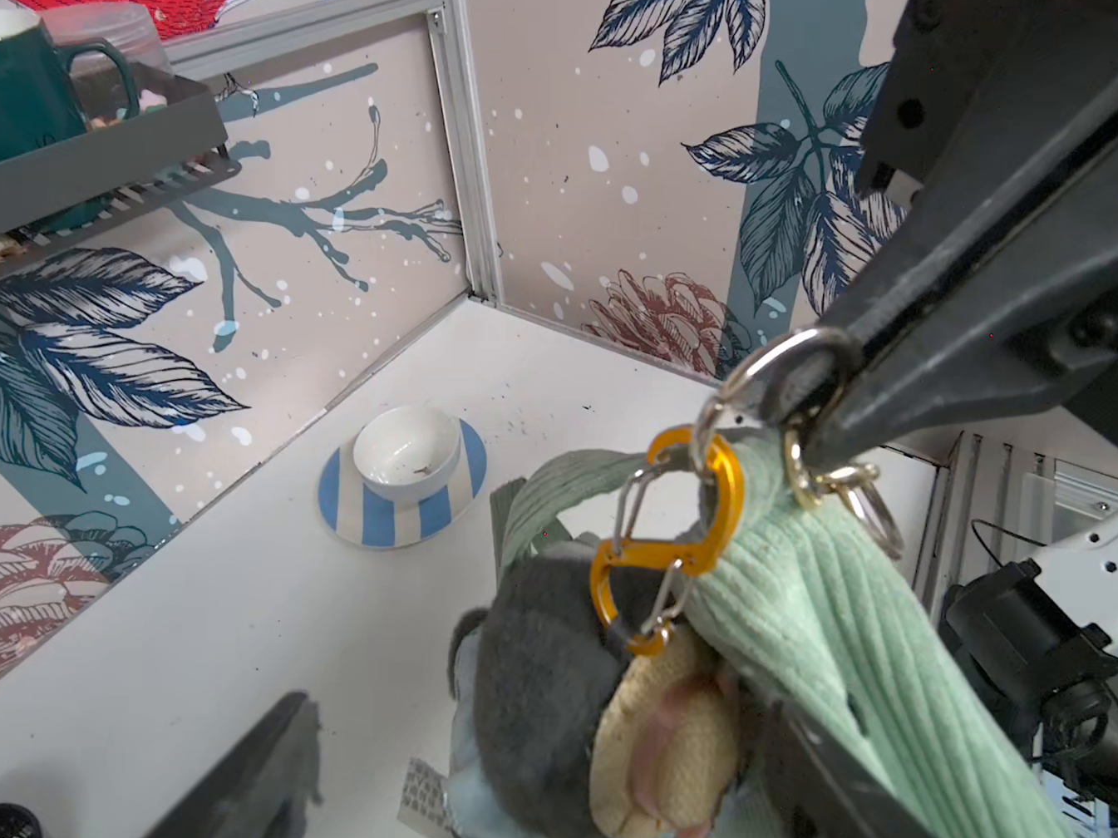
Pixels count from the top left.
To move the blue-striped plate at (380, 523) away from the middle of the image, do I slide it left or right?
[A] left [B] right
A

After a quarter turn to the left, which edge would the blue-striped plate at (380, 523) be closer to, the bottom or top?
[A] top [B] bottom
B

